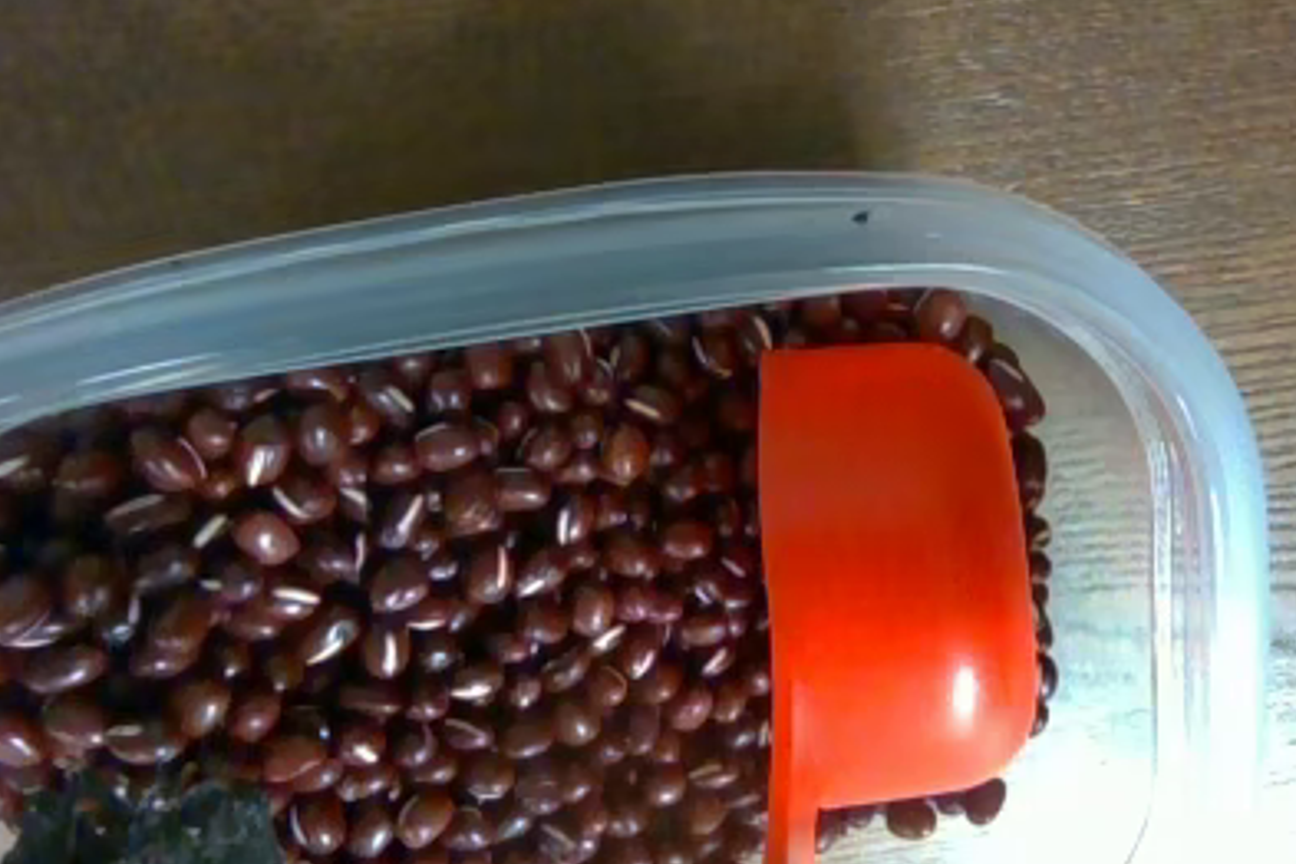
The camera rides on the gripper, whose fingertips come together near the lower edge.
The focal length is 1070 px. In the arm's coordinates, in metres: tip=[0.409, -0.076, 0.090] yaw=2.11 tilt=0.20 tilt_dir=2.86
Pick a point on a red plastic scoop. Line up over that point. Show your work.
Red plastic scoop: pixel (941, 641)
Spot straight below the gripper: (750, 599)
Offset right in the picture: about 0.020 m
Offset up in the picture: about 0.004 m
Picture right, in the arm's axes = (cos(yaw), sin(yaw)) = (cos(2.11), sin(2.11)) = (-0.513, 0.858)
Picture up, in the arm's axes = (-sin(yaw), cos(yaw)) = (-0.858, -0.513)
Move = offset right * picture right + offset up * picture up = 0.020 * (-0.513, 0.858) + 0.004 * (-0.858, -0.513) = (-0.014, 0.015) m
Target = tip + move = (0.409, -0.076) + (-0.014, 0.015) = (0.395, -0.061) m
Length of the move = sqrt((-0.014)^2 + 0.015^2) = 0.021 m
Lined up before the move (within 0.02 m)? 0.021 >= 0.02, so no
